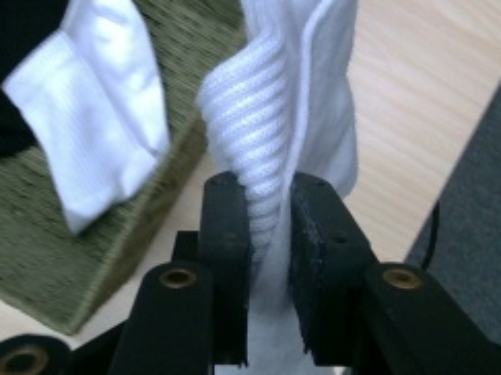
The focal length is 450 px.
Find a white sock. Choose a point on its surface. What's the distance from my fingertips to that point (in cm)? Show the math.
Where the fingertips would meet: pixel (259, 207), depth ≈ 11.2 cm
White sock: pixel (83, 89), depth ≈ 31.0 cm
Forward = object depth - fingertip depth = 31.0 - 11.2 = 19.8 cm
Right of the fingertips ≈ -10.6 cm
Down from the fingertips ≈ -7.0 cm
Distance = √(forward² + right² + down²) = √(19.8² + (-10.6)² + (-7.0)²) = 23.5 cm
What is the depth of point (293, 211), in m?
0.10
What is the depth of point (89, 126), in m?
0.32
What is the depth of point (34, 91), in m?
0.31
